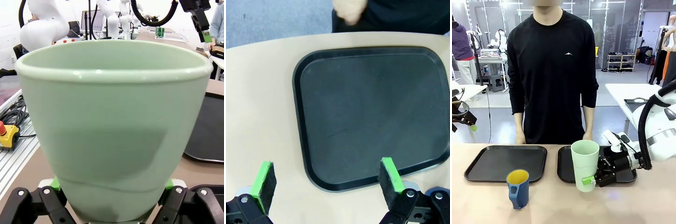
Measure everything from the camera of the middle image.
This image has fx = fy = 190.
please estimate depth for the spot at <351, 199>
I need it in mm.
345 millimetres
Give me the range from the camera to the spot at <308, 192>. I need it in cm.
33.1 centimetres
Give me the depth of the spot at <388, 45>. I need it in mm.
365 millimetres
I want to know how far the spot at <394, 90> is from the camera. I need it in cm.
37.1 centimetres
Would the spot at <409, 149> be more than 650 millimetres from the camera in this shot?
No
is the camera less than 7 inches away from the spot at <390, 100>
No
